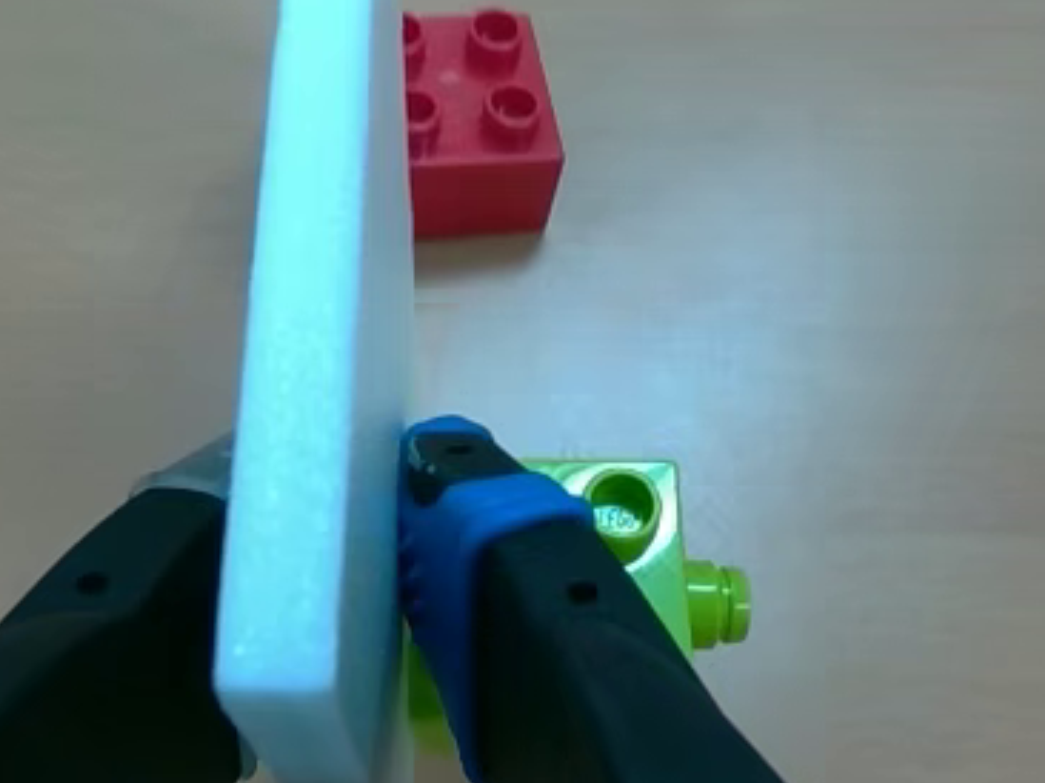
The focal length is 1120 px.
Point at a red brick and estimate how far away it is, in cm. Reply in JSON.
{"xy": [481, 121], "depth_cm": 17.9}
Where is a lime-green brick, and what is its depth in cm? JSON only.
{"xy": [646, 538], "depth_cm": 12.7}
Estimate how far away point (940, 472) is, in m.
0.19
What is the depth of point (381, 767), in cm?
9.8
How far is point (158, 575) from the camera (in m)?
0.09
